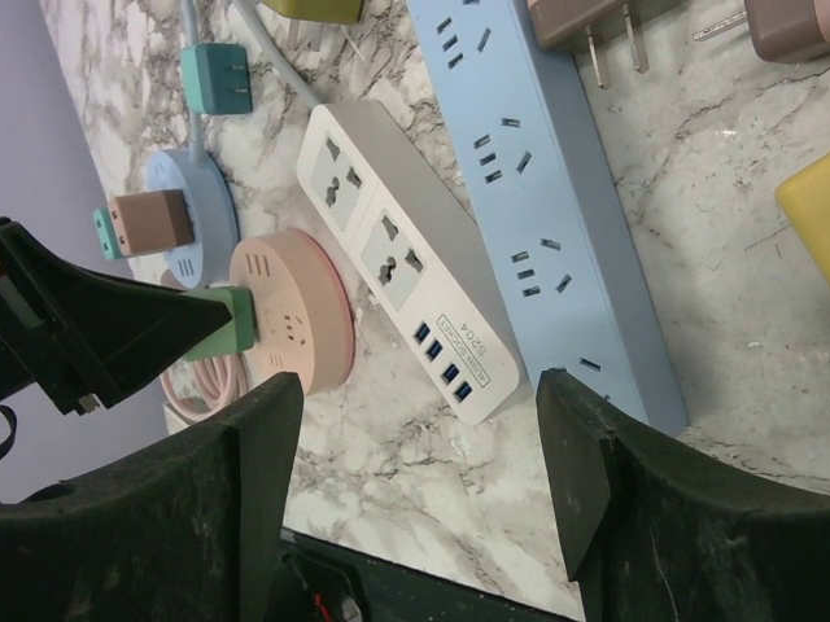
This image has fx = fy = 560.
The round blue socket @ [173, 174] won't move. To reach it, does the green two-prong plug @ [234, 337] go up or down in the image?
up
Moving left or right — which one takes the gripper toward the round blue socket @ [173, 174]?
left
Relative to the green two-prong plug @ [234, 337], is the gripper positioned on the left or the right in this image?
right
